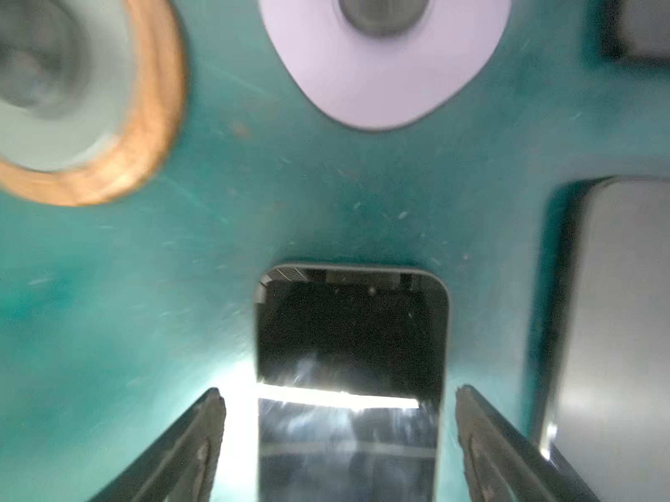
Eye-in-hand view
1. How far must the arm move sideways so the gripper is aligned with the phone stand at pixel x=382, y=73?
right: 0.019 metres
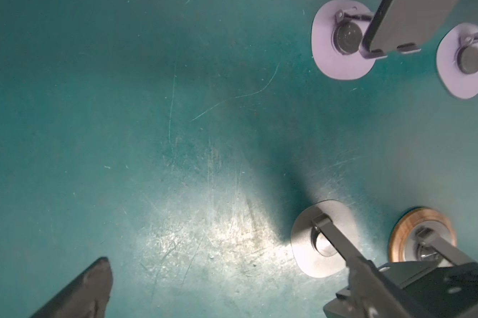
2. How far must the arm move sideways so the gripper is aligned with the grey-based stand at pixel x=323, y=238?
right: 0.104 metres
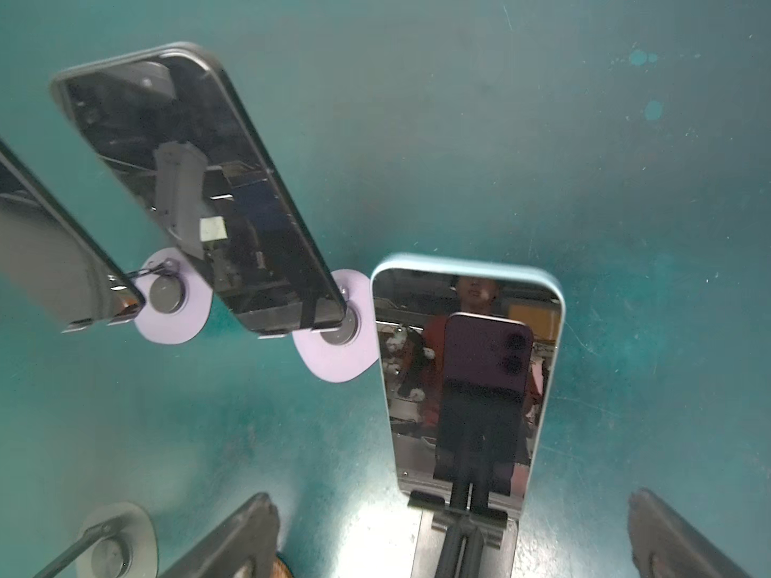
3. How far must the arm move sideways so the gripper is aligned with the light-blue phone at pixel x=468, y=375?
right: 0.013 metres
